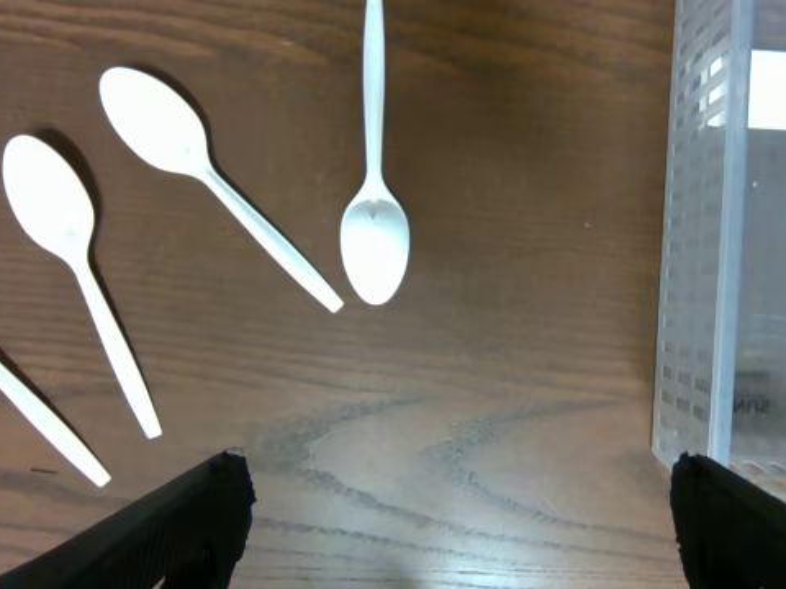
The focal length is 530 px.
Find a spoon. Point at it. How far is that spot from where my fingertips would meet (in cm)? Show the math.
Where the fingertips would meet: at (450, 484), depth ≈ 9.5 cm
Spoon: at (154, 121), depth ≈ 28.2 cm
Forward = object depth - fingertip depth = 28.2 - 9.5 = 18.7 cm
Right of the fingertips ≈ -16.0 cm
Down from the fingertips ≈ -12.7 cm
Straight-line distance = √(forward² + right² + down²) = √(18.7² + (-16.0)² + (-12.7)²) = 27.7 cm
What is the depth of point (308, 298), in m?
0.29
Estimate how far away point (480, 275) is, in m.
0.30
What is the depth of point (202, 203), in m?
0.29
